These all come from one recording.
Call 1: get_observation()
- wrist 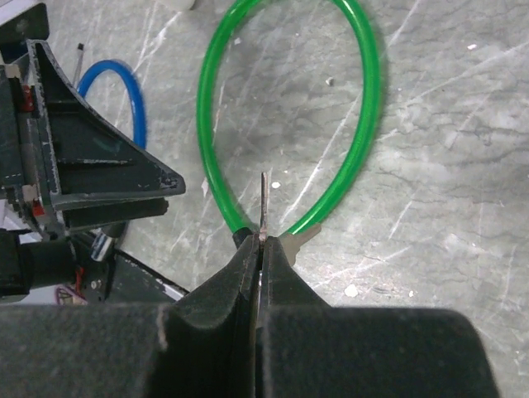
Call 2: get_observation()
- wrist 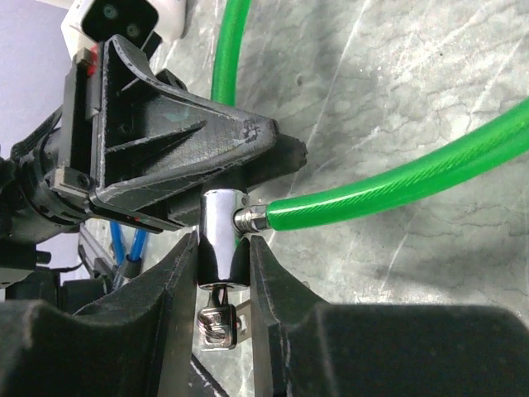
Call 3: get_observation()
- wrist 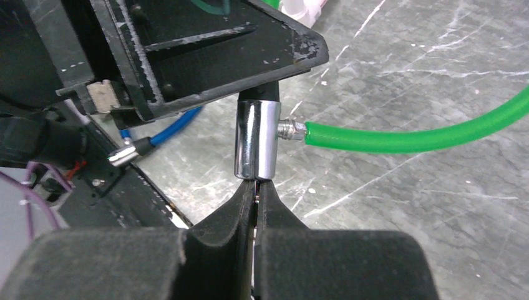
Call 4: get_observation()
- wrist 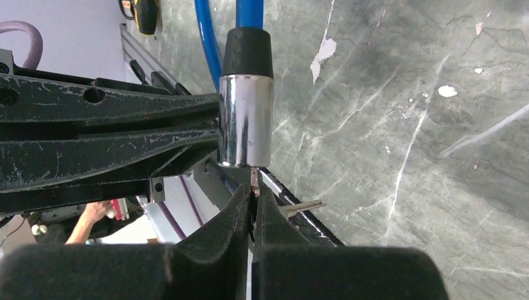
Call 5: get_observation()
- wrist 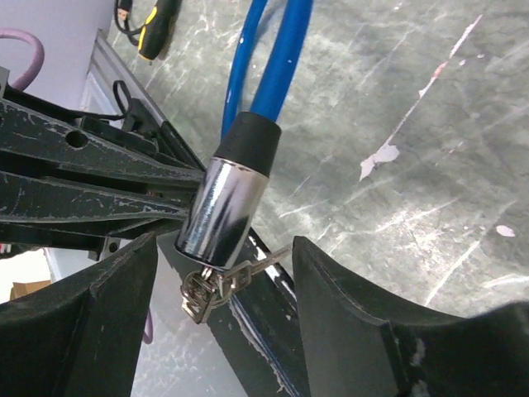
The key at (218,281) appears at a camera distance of 14.0 centimetres.
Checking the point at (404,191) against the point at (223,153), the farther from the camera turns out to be the point at (404,191).
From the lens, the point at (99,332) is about 8.3 centimetres away.
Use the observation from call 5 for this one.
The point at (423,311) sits 7.8 centimetres from the camera.
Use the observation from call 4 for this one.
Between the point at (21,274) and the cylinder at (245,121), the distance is 10.0 centimetres.
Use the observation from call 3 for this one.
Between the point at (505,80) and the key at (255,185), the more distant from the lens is the point at (505,80).
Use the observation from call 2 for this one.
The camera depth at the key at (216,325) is 12.6 centimetres.
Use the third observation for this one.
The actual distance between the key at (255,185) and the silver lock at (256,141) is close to 2.1 centimetres.
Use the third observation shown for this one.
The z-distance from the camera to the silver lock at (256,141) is 12.9 centimetres.
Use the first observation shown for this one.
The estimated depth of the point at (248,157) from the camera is 33.0 centimetres.
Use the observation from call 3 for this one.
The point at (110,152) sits 40.0 centimetres from the camera.
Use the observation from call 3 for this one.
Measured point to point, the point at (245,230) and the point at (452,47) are 37.8 centimetres apart.
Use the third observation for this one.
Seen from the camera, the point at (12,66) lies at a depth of 9.8 centimetres.
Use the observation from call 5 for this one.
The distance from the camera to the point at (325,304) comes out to 8.9 centimetres.
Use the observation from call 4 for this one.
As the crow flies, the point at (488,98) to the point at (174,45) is 37.5 centimetres.
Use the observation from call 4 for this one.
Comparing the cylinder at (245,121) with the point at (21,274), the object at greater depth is the cylinder at (245,121).
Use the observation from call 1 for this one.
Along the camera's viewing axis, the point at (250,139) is 32.7 centimetres out.
